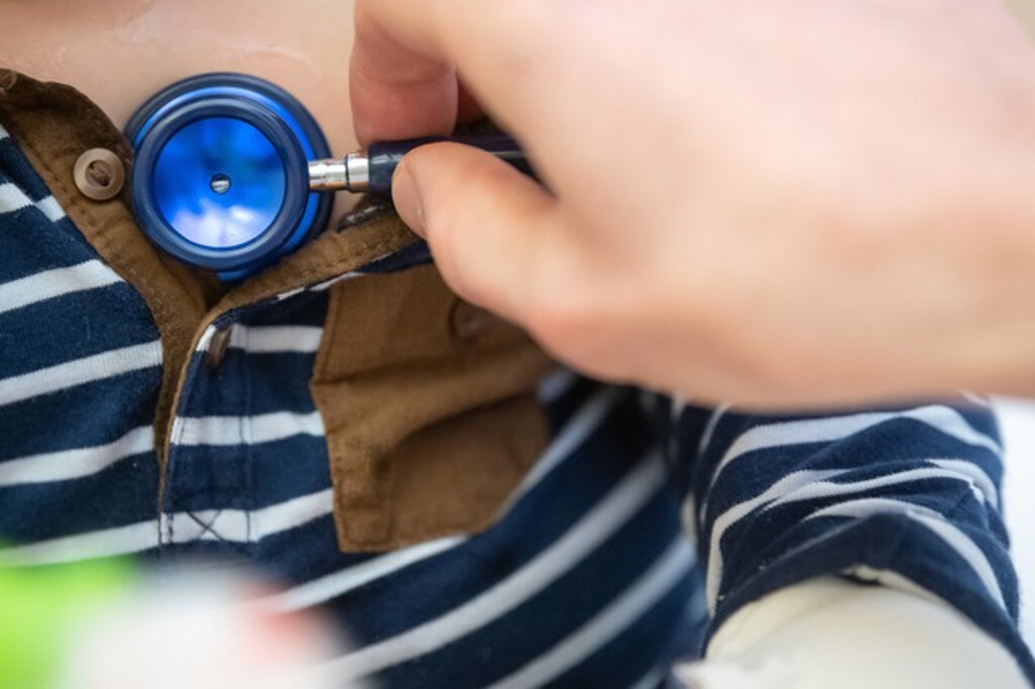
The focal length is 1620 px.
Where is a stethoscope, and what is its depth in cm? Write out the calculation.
Pixel: (249, 170)
Opposite edges: (133, 173), (528, 167)
Size in pixels = sqrt((528 - 133)**2 + (173 - 167)**2) = 395 px
Physical size ~ 9.0 cm
Distance = focal length * physical size / size in pixels = 1620 * 9.0 / 395 = 36.9 cm
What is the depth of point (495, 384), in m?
0.412
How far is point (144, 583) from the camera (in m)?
0.377
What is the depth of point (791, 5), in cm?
27.1
